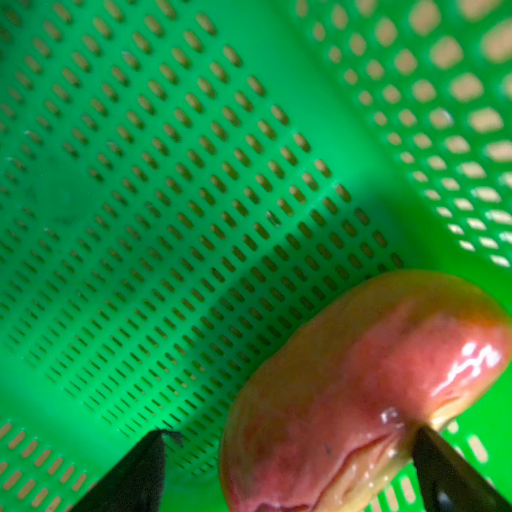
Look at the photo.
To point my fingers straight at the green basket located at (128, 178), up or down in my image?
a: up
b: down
a
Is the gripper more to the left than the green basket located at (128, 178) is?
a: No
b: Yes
a
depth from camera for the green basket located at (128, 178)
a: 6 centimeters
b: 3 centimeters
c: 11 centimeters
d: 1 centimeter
c
